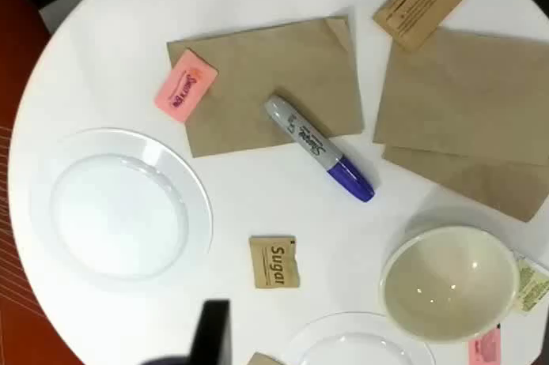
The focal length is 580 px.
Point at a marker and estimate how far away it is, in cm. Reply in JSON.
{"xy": [320, 146], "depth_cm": 54.2}
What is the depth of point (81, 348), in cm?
69.4
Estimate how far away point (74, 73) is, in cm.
53.4
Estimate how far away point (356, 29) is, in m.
0.504
